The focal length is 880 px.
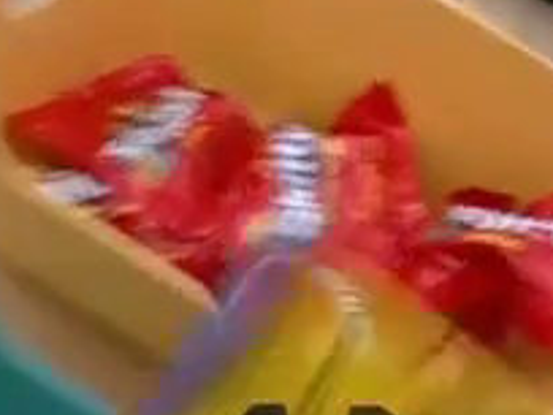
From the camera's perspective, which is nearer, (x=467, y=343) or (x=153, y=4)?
(x=467, y=343)

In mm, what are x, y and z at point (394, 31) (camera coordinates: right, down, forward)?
(40, -60, 311)

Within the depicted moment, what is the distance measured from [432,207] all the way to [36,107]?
0.147m

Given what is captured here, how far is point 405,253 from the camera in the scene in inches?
10.76

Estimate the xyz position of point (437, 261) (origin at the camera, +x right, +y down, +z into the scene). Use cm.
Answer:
(4.8, 1.7, 26.6)

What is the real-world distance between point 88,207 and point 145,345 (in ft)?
0.151

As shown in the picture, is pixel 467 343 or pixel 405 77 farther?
pixel 405 77

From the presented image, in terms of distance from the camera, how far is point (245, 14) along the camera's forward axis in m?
0.330

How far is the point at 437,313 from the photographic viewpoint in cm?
26.1

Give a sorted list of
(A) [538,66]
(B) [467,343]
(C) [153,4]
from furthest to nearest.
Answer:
(C) [153,4] → (A) [538,66] → (B) [467,343]

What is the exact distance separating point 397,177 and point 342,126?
29 millimetres

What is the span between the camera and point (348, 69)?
12.79 inches

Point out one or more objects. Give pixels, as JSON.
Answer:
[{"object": "yellow candy packet", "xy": [313, 345]}]

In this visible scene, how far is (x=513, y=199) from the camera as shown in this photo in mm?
314

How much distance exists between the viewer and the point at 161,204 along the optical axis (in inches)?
10.53

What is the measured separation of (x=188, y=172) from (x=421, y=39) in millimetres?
95

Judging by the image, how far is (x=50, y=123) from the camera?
28.0 cm

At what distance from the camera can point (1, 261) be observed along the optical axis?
0.863ft
